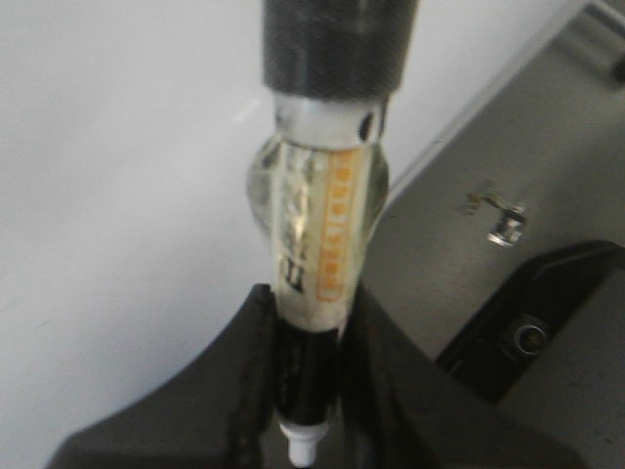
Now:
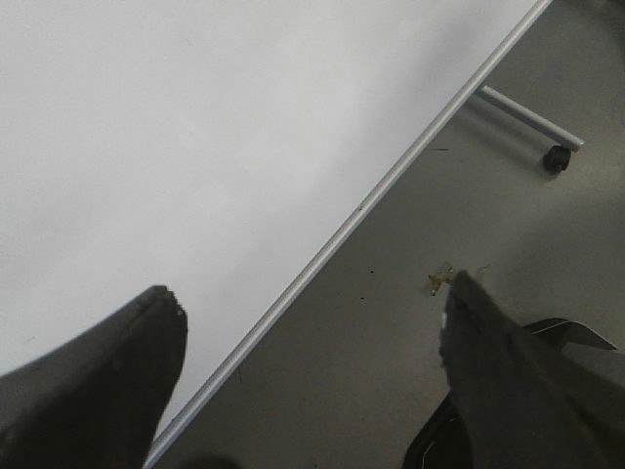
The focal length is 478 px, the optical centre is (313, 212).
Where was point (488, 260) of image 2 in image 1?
[534, 179]
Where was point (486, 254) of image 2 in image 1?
[532, 172]
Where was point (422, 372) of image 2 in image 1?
[452, 293]
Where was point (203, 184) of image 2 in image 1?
[256, 117]
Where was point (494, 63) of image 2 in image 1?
out of view
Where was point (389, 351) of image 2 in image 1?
[419, 270]
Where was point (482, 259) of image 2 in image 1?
[528, 178]
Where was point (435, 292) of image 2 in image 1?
[472, 211]
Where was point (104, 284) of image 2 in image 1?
[137, 244]
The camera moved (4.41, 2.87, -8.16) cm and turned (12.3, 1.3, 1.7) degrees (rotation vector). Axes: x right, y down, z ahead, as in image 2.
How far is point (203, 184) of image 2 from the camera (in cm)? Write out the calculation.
Same point in image 1: (256, 117)
Lens distortion: small
Corrected for the turn = (256, 117) rotated by (-12.3, -1.3, -1.7) degrees = (245, 223)
Parallax in x = 245 - 203 = 42 px
Pixels from centre = 245 - 313 = -68 px
Depth = (focal length * move right - pixels from centre * move ahead) / parallax = (478 * 4.41 - (-68) * (-8.16)) / 42 = (2107.98 - 554.88) / 42 = 1553.1 / 42 = 37.0 cm
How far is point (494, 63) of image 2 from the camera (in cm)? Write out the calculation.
Same point in image 1: out of view, so can't triangulate
Depth ≈ 54.1 cm
